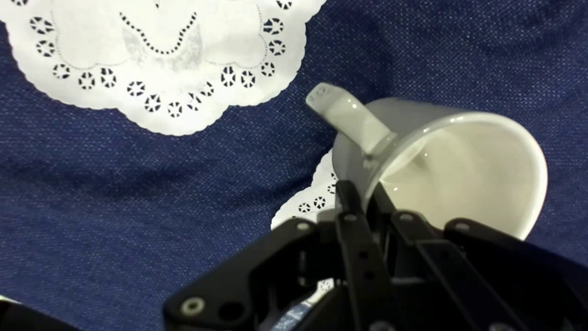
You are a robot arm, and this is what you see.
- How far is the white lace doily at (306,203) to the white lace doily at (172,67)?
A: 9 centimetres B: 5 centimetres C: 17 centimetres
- C
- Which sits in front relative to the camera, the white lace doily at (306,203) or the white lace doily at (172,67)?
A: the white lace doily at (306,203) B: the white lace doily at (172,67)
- B
